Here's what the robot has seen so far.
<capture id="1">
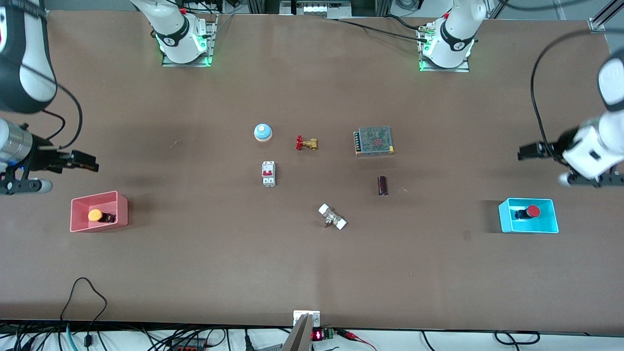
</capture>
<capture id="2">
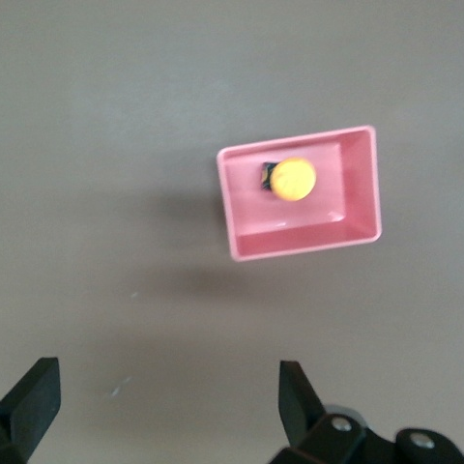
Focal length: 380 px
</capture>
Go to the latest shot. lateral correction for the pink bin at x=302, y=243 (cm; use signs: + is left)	-12.0
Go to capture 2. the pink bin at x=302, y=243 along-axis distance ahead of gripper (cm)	22.4
